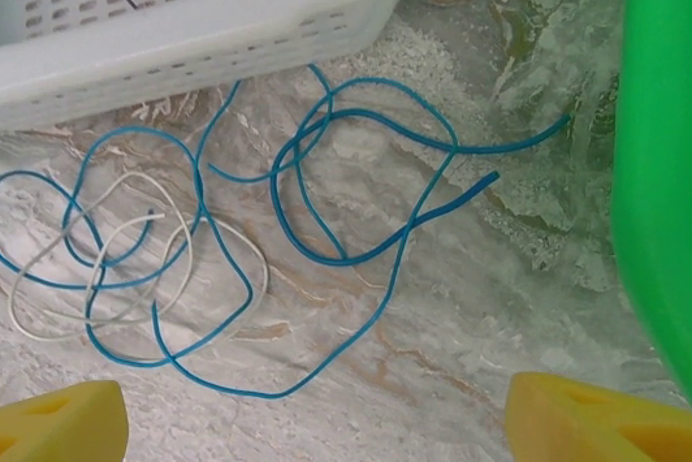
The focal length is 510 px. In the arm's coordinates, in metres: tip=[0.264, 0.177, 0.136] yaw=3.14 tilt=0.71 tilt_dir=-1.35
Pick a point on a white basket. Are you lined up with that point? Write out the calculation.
White basket: pixel (35, 51)
Going straight down, the gripper lands at: (371, 365)
Offset right in the image ≈ -0.077 m
Offset up in the image ≈ 0.089 m
Image right, in the arm's axes = (cos(yaw), sin(yaw)) = (cos(3.14), sin(3.14)) = (-1.000, 0.002)
Image up, in the arm's axes = (-sin(yaw), cos(yaw)) = (-0.002, -1.000)
Move = offset right × image right + offset up × image up = -0.077 × (-1.000, 0.002) + 0.089 × (-0.002, -1.000) = (0.077, -0.089) m
New position = tip + move = (0.264, 0.177) + (0.077, -0.089) = (0.341, 0.088) m
Distance to move = √(0.077² + (-0.089)²) = 0.118 m
Lined up (within 0.02 m)? 0.118 ≥ 0.02, so no
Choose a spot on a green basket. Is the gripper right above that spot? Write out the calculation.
Green basket: pixel (667, 201)
Going straight down, the gripper lands at: (371, 365)
Offset right in the image ≈ 0.075 m
Offset up in the image ≈ 0.038 m
Image right, in the arm's axes = (cos(yaw), sin(yaw)) = (cos(3.14), sin(3.14)) = (-1.000, 0.002)
Image up, in the arm's axes = (-sin(yaw), cos(yaw)) = (-0.002, -1.000)
Move = offset right × image right + offset up × image up = 0.075 × (-1.000, 0.002) + 0.038 × (-0.002, -1.000) = (-0.075, -0.038) m
New position = tip + move = (0.264, 0.177) + (-0.075, -0.038) = (0.189, 0.139) m
Distance to move = √((-0.075)² + (-0.038)²) = 0.084 m
Lined up (within 0.02 m)? 0.084 ≥ 0.02, so no
